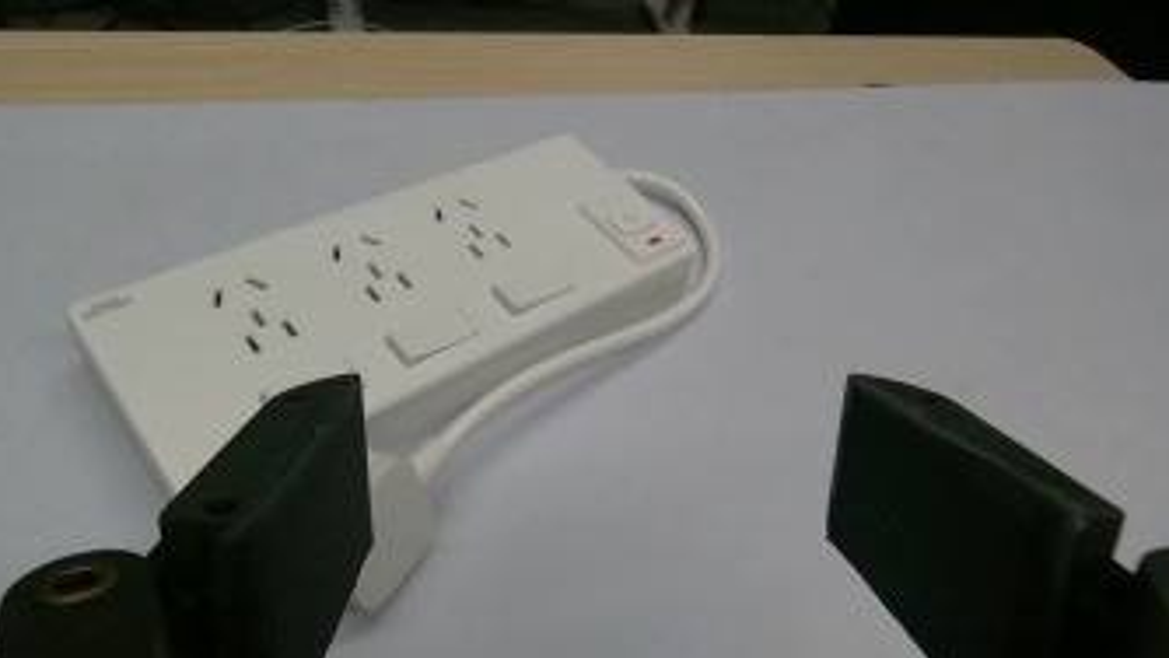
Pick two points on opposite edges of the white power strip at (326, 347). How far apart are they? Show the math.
Real size ≈ 20.7 cm
Edges: (128, 417), (676, 224)
Apparent size = √((676 - 128)² + (417 - 224)²) = 581 px
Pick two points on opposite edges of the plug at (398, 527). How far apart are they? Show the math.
Real size ≈ 4.0 cm
Edges: (391, 596), (405, 460)
Apparent size = √((405 - 391)² + (596 - 460)²) = 137 px
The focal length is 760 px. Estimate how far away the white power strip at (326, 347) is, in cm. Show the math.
Distance from the camera = focal length × real size / apparent size = 760 × 20.7 / 581 = 27.1 cm
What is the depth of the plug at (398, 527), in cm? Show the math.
Distance from the camera = focal length × real size / apparent size = 760 × 4.0 / 137 = 22.2 cm
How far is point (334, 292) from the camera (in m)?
0.257
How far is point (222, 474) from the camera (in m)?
0.080
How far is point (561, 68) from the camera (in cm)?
44.5
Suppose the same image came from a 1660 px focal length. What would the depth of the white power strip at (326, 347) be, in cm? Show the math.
Distance from the camera = focal length × real size / apparent size = 1660 × 20.7 / 581 = 59.1 cm
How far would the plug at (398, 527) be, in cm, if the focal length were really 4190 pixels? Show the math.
Distance from the camera = focal length × real size / apparent size = 4190 × 4.0 / 137 = 122.3 cm
